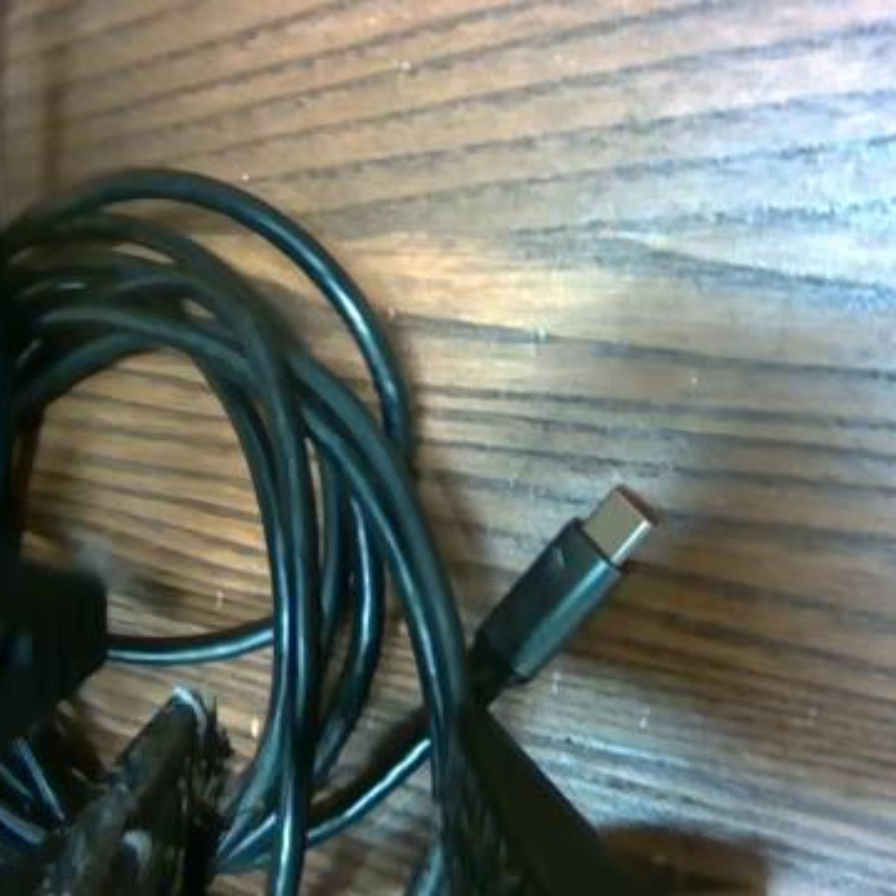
Prompt: Before grasping the coil at [302, 426], what lateral and vertical alignment move is needed?
Response: 6 mm to the left; 24 mm up

Prompt: Need depth of the coil at [302, 426] from the camera.
Response: about 120 mm

Prompt: Gripper-to-plug at [578, 586] alignment offset, please.
Response: 33 mm to the right; 6 mm up

Prompt: if the hand moves 10 mm straight ahead, does it still fall short of the plug at [578, 586]
(Y/N)
Response: Y

